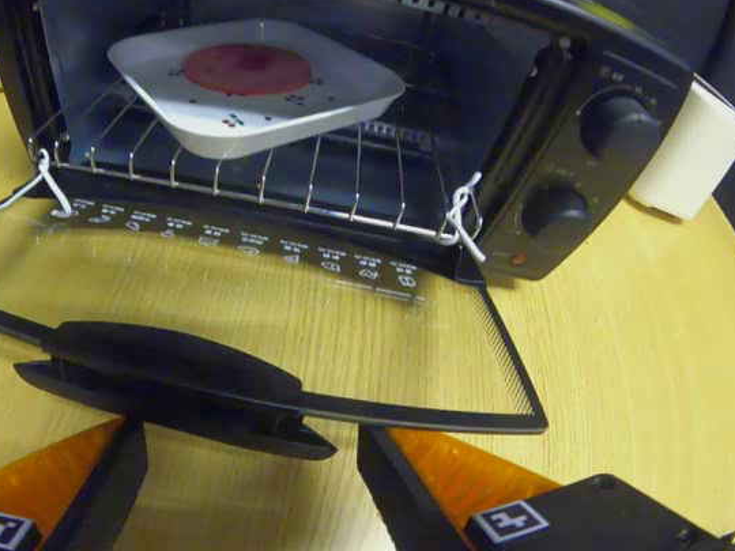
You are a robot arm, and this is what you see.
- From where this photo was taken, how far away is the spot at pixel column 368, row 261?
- I'd say 27.3 cm.
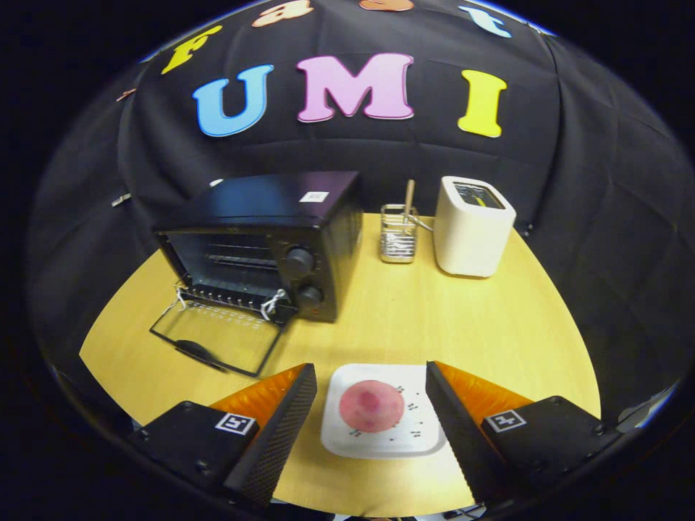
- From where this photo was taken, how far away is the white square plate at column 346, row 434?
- I'd say 20.5 cm.
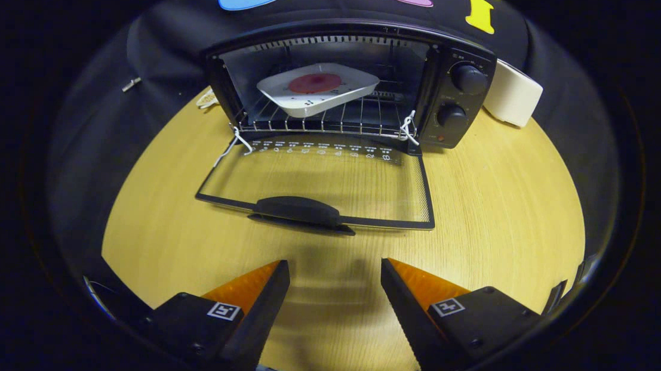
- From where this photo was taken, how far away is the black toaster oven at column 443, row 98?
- I'd say 16.6 cm.
